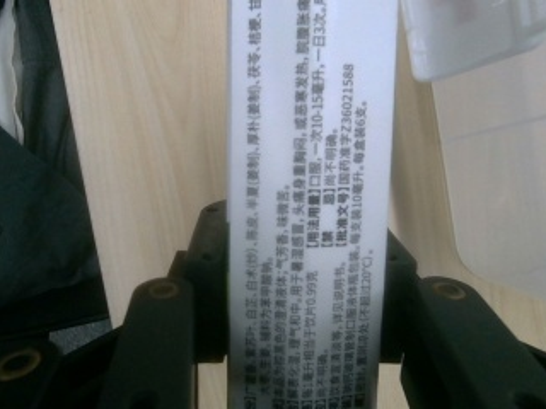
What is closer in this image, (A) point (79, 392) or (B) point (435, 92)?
(A) point (79, 392)

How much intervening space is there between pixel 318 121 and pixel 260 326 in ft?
0.133

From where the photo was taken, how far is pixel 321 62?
0.216 feet

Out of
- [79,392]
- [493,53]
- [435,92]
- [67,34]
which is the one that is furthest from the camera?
[435,92]

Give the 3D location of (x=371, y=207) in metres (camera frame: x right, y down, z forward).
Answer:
(0.018, 0.000, 0.072)

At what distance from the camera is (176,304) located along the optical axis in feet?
0.219

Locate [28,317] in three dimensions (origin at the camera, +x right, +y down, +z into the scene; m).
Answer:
(-0.204, 0.095, 0.295)

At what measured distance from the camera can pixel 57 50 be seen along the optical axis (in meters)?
0.278

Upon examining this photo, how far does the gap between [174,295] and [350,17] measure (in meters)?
0.059

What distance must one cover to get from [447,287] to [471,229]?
0.187 meters

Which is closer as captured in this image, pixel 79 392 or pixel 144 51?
pixel 79 392

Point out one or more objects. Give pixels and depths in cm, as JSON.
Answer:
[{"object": "white box", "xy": [313, 196], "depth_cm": 6.9}]

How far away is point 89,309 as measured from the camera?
311mm

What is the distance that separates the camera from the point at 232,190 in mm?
69

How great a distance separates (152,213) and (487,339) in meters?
0.184

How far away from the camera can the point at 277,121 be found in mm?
67

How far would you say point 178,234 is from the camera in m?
0.215

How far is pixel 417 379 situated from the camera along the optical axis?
0.229 feet
